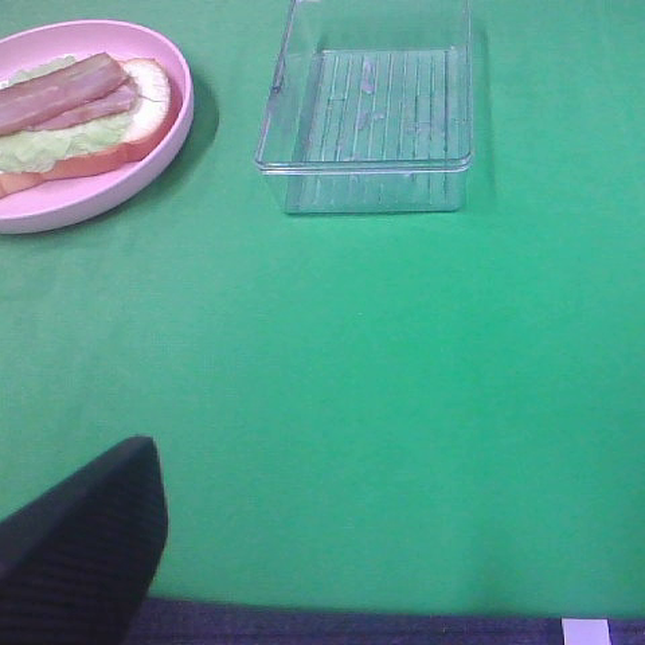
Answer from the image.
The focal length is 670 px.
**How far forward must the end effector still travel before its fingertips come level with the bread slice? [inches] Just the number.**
15.2

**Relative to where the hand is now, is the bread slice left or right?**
left

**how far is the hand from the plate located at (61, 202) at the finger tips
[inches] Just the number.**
16.5

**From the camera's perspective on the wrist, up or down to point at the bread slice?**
up

